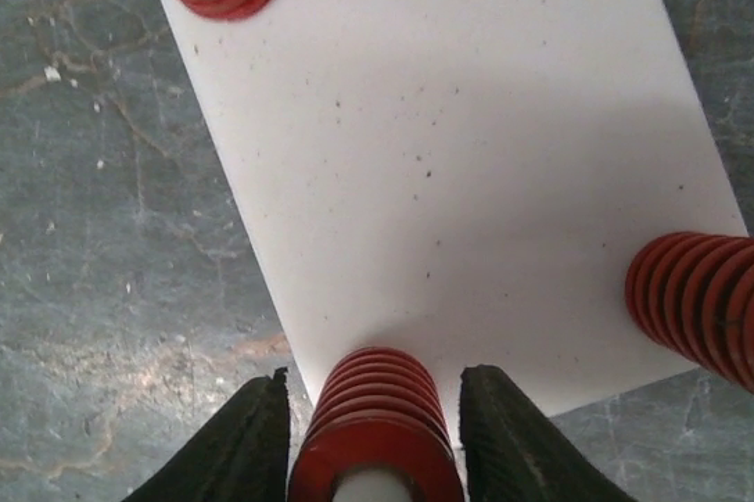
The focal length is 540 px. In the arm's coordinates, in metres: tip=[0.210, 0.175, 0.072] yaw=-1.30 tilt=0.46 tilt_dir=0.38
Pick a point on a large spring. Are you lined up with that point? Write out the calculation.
Large spring: pixel (718, 300)
Going straight down, the gripper lands at: (361, 401)
Error right in the picture ~ 0.068 m
Error up in the picture ~ 0.016 m
Picture right, in the arm's axes = (cos(yaw), sin(yaw)) = (cos(-1.30), sin(-1.30)) = (0.267, -0.964)
Picture up, in the arm's axes = (-sin(yaw), cos(yaw)) = (0.964, 0.267)
Move = error right * picture right + error up * picture up = 0.068 * (0.267, -0.964) + 0.016 * (0.964, 0.267) = (0.034, -0.061) m
Goal = tip + move = (0.210, 0.175) + (0.034, -0.061) = (0.244, 0.114) m
Distance to move = sqrt(0.034**2 + (-0.061)**2) = 0.070 m
Lined up (within 0.02 m)? 0.070 >= 0.02, so no
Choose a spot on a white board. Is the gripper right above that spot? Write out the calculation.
White board: pixel (458, 121)
Going straight down, the gripper lands at: (361, 401)
Error right in the picture ~ 0.022 m
Error up in the picture ~ 0.057 m
Picture right, in the arm's axes = (cos(yaw), sin(yaw)) = (cos(-1.30), sin(-1.30)) = (0.267, -0.964)
Picture up, in the arm's axes = (-sin(yaw), cos(yaw)) = (0.964, 0.267)
Move = error right * picture right + error up * picture up = 0.022 * (0.267, -0.964) + 0.057 * (0.964, 0.267) = (0.061, -0.006) m
Goal = tip + move = (0.210, 0.175) + (0.061, -0.006) = (0.271, 0.169) m
Distance to move = sqrt(0.061**2 + (-0.006)**2) = 0.061 m
Lined up (within 0.02 m)? 0.061 >= 0.02, so no
